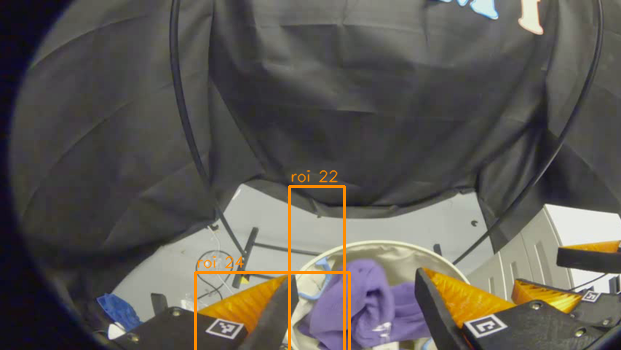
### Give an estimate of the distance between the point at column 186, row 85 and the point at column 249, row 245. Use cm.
88.6

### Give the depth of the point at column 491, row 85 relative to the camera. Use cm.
58.9

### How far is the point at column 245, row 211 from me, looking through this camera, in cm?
124.3

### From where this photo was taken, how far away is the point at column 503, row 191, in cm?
91.9

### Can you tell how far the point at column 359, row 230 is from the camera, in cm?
116.1

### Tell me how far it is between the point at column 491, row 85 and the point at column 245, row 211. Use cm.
133.8

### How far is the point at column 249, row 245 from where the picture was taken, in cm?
111.3

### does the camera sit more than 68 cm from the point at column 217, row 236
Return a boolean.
true

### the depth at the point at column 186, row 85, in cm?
79.0

